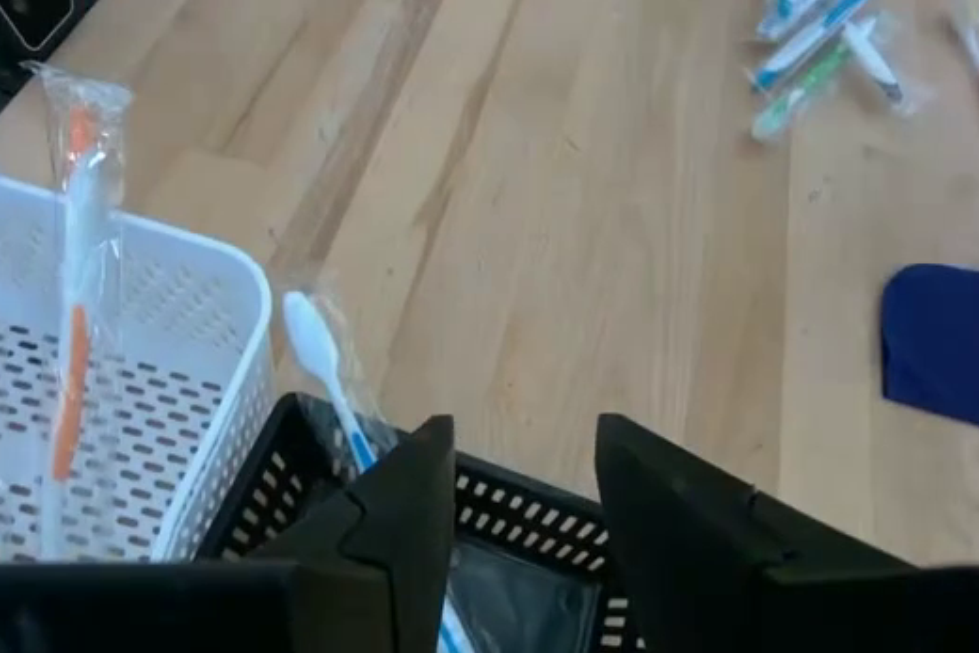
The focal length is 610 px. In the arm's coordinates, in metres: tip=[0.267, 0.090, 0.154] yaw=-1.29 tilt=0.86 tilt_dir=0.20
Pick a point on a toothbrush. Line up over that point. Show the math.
Toothbrush: pixel (313, 341)
Going straight down, the gripper lands at: (454, 559)
Error right in the picture ≈ -0.054 m
Error up in the picture ≈ 0.060 m
Picture right, in the arm's axes = (cos(yaw), sin(yaw)) = (cos(-1.29), sin(-1.29)) = (0.277, -0.961)
Picture up, in the arm's axes = (-sin(yaw), cos(yaw)) = (0.961, 0.277)
Move = error right × picture right + error up × picture up = -0.054 × (0.277, -0.961) + 0.060 × (0.961, 0.277) = (0.043, 0.069) m
New position = tip + move = (0.267, 0.090) + (0.043, 0.069) = (0.310, 0.159) m
Distance to move = √(0.043² + 0.069²) = 0.081 m
Already lined up (within 0.02 m)? 0.081 ≥ 0.02, so no
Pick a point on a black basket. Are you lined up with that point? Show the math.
Black basket: pixel (522, 518)
Going straight down, the gripper lands at: (454, 559)
Error right in the picture ≈ 0.023 m
Error up in the picture ≈ 0.011 m
Picture right, in the arm's axes = (cos(yaw), sin(yaw)) = (cos(-1.29), sin(-1.29)) = (0.277, -0.961)
Picture up, in the arm's axes = (-sin(yaw), cos(yaw)) = (0.961, 0.277)
Move = error right × picture right + error up × picture up = 0.023 × (0.277, -0.961) + 0.011 × (0.961, 0.277) = (0.017, -0.019) m
New position = tip + move = (0.267, 0.090) + (0.017, -0.019) = (0.284, 0.071) m
Distance to move = √(0.017² + (-0.019)²) = 0.025 m
Lined up (within 0.02 m)? 0.025 ≥ 0.02, so no
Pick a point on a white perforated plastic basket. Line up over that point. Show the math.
White perforated plastic basket: pixel (191, 369)
Going straight down, the gripper lands at: (454, 559)
Error right in the picture ≈ -0.115 m
Error up in the picture ≈ 0.074 m
Picture right, in the arm's axes = (cos(yaw), sin(yaw)) = (cos(-1.29), sin(-1.29)) = (0.277, -0.961)
Picture up, in the arm's axes = (-sin(yaw), cos(yaw)) = (0.961, 0.277)
Move = error right × picture right + error up × picture up = -0.115 × (0.277, -0.961) + 0.074 × (0.961, 0.277) = (0.039, 0.131) m
New position = tip + move = (0.267, 0.090) + (0.039, 0.131) = (0.306, 0.221) m
Distance to move = √(0.039² + 0.131²) = 0.137 m
Already lined up (within 0.02 m)? 0.137 ≥ 0.02, so no
